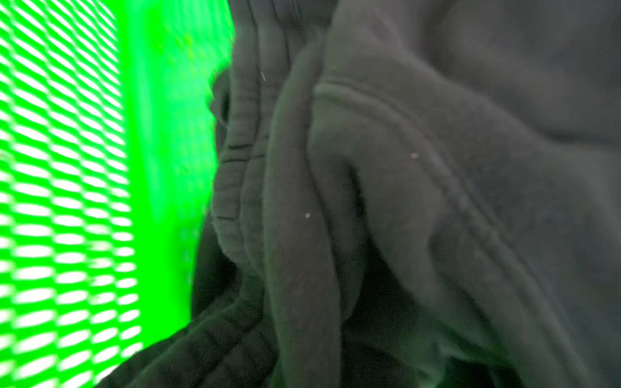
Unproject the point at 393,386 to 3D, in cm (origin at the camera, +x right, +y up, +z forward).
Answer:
(2.0, -4.4, 6.2)

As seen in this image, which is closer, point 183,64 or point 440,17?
point 440,17

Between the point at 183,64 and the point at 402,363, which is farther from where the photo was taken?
the point at 183,64

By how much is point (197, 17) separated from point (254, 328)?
0.633 ft

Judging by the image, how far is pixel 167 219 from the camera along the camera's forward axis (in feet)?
0.504

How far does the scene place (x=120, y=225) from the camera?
0.493ft

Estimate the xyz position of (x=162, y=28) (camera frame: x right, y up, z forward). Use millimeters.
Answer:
(-103, 108, 169)

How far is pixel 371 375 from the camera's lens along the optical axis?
0.062 metres

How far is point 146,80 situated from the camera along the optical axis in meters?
0.164

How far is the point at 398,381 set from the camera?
0.063m

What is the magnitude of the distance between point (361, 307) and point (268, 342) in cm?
2.9

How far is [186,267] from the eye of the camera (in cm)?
15.1

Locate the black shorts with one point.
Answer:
(460, 157)

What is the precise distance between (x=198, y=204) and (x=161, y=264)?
38mm

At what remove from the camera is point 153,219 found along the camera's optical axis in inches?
6.02

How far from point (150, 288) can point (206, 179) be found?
0.218 feet

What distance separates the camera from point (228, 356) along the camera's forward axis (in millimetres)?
69
